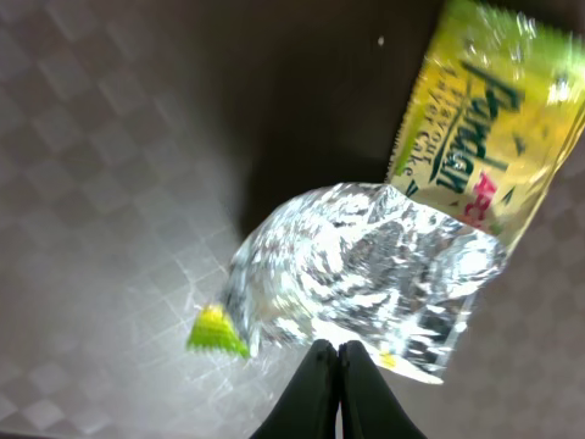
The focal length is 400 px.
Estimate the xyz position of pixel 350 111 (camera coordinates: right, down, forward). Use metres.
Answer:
(0.021, -0.039, 0.141)

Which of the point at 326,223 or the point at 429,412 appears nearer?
the point at 326,223

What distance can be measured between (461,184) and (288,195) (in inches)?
2.52

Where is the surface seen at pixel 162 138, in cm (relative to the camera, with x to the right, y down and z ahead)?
(-4.4, -2.8, 14.2)

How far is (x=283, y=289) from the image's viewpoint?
142mm

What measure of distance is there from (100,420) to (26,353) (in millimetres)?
41

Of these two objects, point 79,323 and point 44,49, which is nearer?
point 44,49

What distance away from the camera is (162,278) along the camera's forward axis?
15.6 cm

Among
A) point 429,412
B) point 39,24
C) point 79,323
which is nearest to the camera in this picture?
point 39,24

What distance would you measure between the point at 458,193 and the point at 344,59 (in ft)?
0.207

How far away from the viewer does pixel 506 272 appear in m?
0.163

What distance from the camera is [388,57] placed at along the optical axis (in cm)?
13.7

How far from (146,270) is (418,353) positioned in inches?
4.22

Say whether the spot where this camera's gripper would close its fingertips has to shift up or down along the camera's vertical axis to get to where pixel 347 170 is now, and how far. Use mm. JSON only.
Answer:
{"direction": "up", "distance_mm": 52}

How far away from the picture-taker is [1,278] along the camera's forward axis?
0.502 feet

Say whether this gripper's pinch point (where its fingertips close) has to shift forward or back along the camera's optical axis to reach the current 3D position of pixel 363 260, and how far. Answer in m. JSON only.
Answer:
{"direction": "forward", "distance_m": 0.045}

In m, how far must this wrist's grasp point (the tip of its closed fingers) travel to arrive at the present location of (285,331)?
0.051

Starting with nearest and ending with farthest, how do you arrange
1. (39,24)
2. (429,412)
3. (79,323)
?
(39,24) < (79,323) < (429,412)

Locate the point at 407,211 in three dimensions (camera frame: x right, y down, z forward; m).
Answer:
(0.041, -0.003, 0.136)

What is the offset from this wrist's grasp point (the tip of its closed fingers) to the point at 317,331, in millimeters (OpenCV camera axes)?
(0, 6, 48)

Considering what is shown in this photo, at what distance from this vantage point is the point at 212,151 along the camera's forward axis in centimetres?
14.4

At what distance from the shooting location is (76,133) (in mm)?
140

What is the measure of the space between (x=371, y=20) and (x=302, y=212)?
0.070m

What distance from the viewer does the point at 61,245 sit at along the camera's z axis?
0.494 ft

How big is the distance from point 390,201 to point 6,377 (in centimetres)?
16.2

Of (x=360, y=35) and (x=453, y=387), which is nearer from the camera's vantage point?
(x=360, y=35)

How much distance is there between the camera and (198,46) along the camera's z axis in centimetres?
13.4
